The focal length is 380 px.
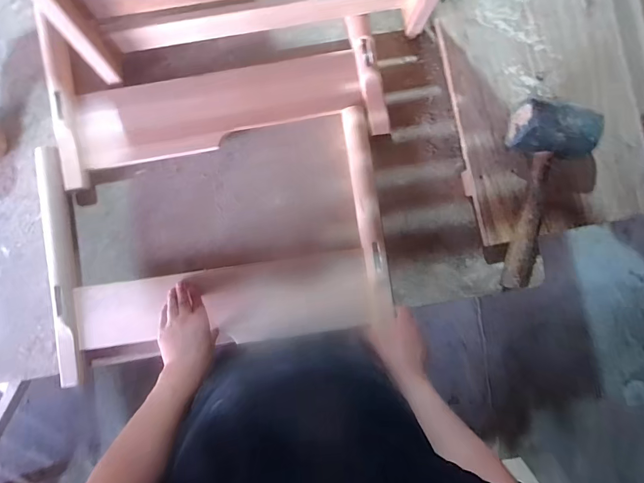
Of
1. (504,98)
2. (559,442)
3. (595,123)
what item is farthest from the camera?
(559,442)

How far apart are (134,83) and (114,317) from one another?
470 millimetres

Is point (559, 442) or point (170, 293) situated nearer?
point (170, 293)

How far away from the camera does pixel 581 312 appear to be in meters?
1.512

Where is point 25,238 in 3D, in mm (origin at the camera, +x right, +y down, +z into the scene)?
(-609, -6, 728)

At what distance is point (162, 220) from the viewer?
0.744 metres

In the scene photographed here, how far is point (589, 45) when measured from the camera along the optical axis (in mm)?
794

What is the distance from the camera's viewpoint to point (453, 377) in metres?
1.496

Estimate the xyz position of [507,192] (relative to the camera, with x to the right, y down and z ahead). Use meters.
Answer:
(0.358, -0.095, 0.765)

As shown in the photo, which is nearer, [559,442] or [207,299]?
[207,299]

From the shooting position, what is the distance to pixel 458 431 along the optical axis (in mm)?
547

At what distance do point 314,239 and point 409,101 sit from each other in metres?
0.345

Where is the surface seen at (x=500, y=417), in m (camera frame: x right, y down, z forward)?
(0.674, 0.671, 1.500)

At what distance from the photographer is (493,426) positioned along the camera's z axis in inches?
58.24

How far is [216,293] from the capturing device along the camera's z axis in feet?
2.419

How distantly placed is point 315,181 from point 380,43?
32.4 centimetres

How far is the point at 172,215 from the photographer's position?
74.8cm

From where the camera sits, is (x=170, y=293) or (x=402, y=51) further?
(x=402, y=51)

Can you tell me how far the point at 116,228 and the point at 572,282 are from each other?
1.568 m

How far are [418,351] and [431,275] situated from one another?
15.9 centimetres

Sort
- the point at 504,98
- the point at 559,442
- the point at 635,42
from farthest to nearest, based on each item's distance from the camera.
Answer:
the point at 559,442, the point at 635,42, the point at 504,98

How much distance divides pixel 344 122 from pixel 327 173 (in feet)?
0.343

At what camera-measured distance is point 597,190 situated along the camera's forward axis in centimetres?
78.1
